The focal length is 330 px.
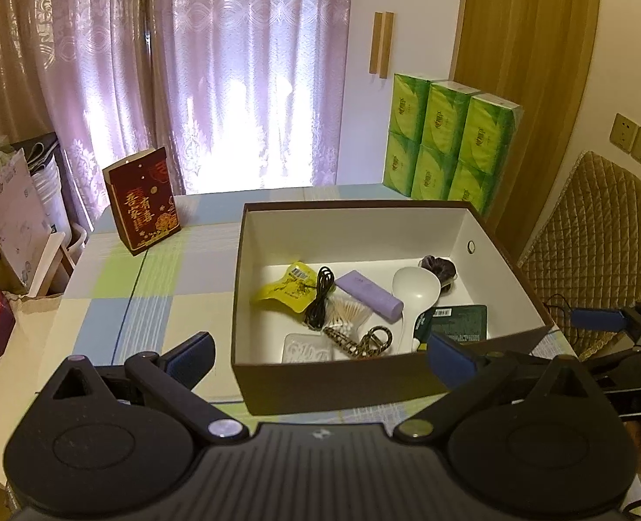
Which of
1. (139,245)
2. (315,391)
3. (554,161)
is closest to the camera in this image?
(315,391)

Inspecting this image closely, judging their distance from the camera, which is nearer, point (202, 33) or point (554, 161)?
point (554, 161)

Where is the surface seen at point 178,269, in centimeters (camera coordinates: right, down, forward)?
(-22.9, 1.4, 48.9)

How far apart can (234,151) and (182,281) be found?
113.6 centimetres

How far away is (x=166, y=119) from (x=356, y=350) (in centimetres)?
129.3

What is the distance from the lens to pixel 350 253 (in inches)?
20.03

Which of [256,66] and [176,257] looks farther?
[256,66]

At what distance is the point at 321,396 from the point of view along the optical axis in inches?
12.00

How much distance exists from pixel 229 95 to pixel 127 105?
465 millimetres

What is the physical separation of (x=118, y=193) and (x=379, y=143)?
88.3 centimetres

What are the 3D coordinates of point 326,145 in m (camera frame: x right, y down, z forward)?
(0.028, -0.549, 1.488)

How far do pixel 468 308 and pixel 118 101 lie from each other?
146.9cm

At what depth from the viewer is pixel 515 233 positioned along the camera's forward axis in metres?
0.960

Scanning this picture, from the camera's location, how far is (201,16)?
39.02 inches

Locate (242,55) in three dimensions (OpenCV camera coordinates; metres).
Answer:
(-0.332, -0.866, 1.149)

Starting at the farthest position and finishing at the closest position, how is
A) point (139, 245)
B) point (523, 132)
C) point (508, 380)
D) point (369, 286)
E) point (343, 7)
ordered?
point (343, 7), point (523, 132), point (139, 245), point (369, 286), point (508, 380)

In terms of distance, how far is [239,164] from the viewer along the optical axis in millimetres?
1492

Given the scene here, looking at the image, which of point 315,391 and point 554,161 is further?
point 554,161

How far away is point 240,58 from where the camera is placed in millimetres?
1159

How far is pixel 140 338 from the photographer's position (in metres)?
0.387

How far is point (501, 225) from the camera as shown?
918 millimetres

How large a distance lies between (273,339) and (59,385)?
1.156 ft

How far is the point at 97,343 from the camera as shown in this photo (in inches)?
14.45
